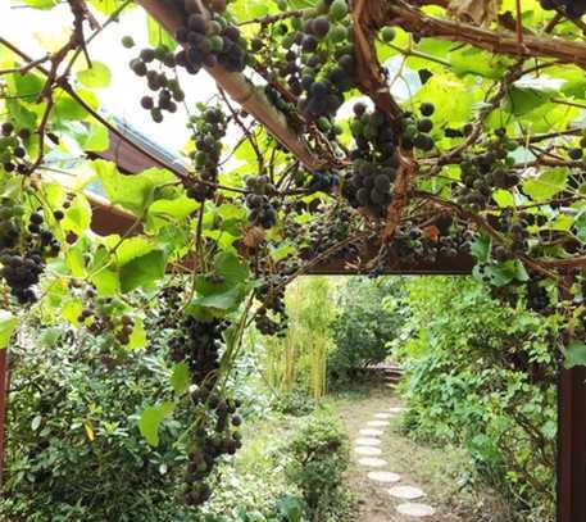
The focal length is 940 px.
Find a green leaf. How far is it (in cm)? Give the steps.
Location: (131, 185)
Opposite edges: (99, 177), (172, 181)
Span in the image = sqrt((172 - 99)^2 + (181 - 177)^2) = 73 px
True span: about 12.2 cm
Depth = focal length * true span / span in the image = 940 * 12.2 / 73 = 157.1 cm
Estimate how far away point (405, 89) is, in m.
1.463
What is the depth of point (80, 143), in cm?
162.6
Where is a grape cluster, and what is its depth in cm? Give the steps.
Location: (207, 404)
Opposite edges: (200, 321), (210, 495)
Span in the image = sqrt((210 - 200)^2 + (495 - 321)^2) = 174 px
True span: about 29.9 cm
Depth = focal length * true span / span in the image = 940 * 29.9 / 174 = 161.5 cm
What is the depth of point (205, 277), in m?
1.601
